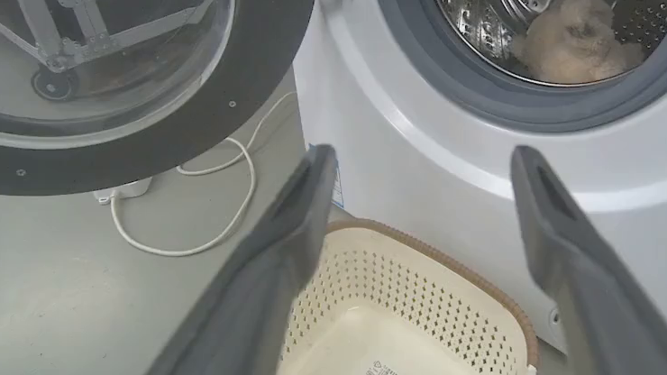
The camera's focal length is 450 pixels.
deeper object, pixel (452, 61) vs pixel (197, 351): Pixel (452, 61)
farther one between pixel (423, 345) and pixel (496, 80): Pixel (423, 345)
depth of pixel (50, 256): 82.5 centimetres
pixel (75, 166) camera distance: 49.8 centimetres
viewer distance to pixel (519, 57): 64.7 centimetres
